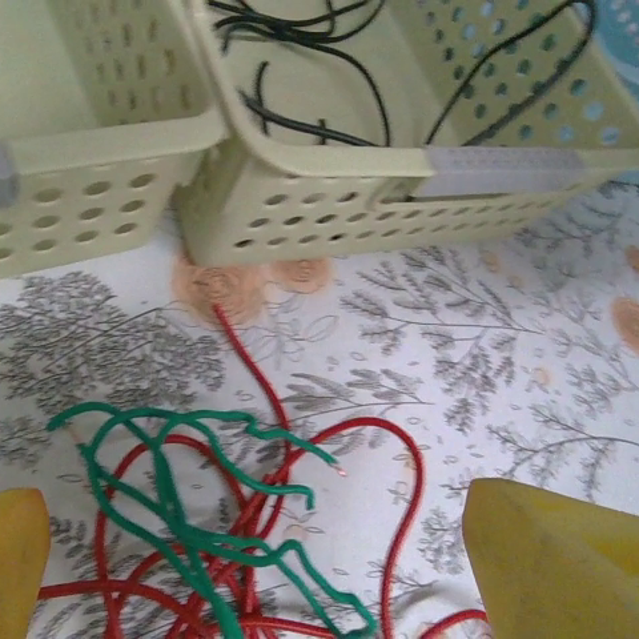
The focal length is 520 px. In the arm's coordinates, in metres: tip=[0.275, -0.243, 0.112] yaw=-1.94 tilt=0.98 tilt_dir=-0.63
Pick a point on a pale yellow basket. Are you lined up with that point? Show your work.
Pale yellow basket: pixel (284, 196)
Going straight down, the gripper lands at: (169, 541)
Gap right in the image ≈ 0.025 m
Gap up in the image ≈ 0.106 m
Image right, in the arm's axes = (cos(yaw), sin(yaw)) = (cos(-1.94), sin(-1.94)) = (-0.361, -0.933)
Image up, in the arm's axes = (-sin(yaw), cos(yaw)) = (0.933, -0.361)
Move = gap right × image right + gap up × image up = 0.025 × (-0.361, -0.933) + 0.106 × (0.933, -0.361) = (0.090, -0.062) m
Goal = tip + move = (0.275, -0.243) + (0.090, -0.062) = (0.365, -0.305) m
Distance to move = √(0.090² + (-0.062)²) = 0.109 m
Lined up (within 0.02 m)? 0.109 ≥ 0.02, so no
